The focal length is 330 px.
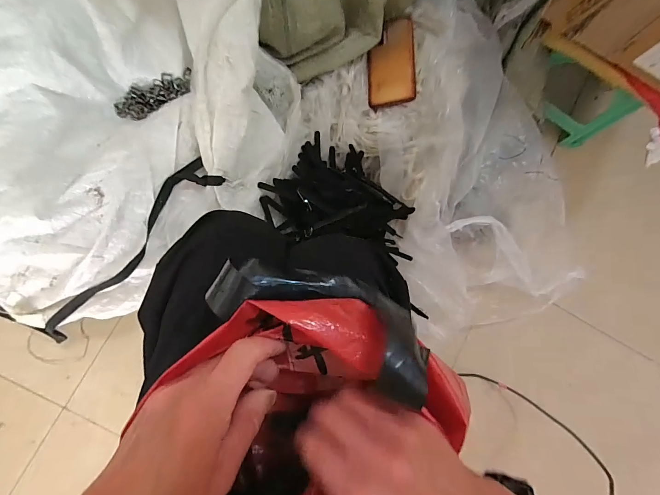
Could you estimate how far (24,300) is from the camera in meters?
0.484

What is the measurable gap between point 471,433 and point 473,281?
349 mm

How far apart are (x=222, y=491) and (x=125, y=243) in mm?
399

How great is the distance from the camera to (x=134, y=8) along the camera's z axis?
466mm

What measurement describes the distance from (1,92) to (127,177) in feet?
0.598

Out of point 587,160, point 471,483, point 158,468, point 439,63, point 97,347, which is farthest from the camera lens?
point 587,160

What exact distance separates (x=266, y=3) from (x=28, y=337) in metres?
0.674

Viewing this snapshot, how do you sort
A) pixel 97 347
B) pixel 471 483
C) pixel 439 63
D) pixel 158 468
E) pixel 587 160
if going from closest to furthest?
pixel 158 468, pixel 471 483, pixel 439 63, pixel 97 347, pixel 587 160

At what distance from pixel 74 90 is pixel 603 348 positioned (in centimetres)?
109.6

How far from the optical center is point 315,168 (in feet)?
1.936

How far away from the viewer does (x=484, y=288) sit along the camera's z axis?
686 millimetres

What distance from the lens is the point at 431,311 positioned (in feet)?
1.963

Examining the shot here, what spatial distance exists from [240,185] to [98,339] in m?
0.387

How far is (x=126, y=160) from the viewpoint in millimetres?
457

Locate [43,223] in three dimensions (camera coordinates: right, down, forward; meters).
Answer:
(-0.374, -0.031, 0.429)

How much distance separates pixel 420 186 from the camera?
569 mm

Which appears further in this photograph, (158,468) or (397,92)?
(397,92)

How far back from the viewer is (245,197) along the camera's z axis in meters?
0.523

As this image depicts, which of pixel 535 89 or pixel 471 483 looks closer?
pixel 471 483

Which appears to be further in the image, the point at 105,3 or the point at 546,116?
the point at 546,116

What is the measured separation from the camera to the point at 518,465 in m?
0.667

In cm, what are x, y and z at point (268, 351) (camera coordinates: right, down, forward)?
(-3.8, 6.4, 20.5)

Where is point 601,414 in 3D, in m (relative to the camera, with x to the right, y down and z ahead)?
(0.622, 0.382, 0.772)
